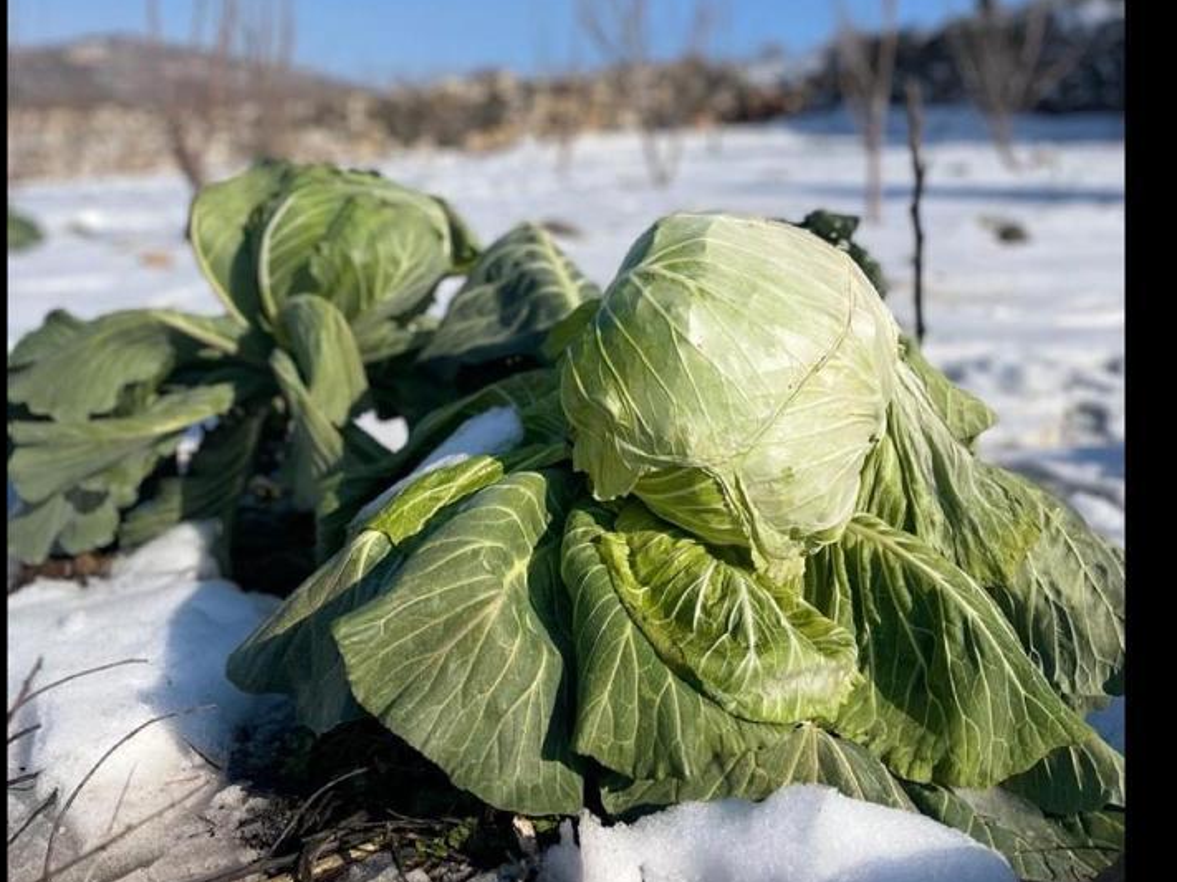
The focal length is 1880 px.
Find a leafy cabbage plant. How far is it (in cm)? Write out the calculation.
Location: (732, 573)
Endpoints: (348, 533), (1123, 619)
Span in pixels = sqrt((1123 - 348)^2 + (619 - 533)^2) = 780 px
Actual span: about 47.3 cm
Depth = focal length * actual span / span in pixels = 1880 * 47.3 / 780 = 114.0 cm
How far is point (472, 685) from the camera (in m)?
1.112
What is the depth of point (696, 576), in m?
1.132
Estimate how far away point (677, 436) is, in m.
1.121
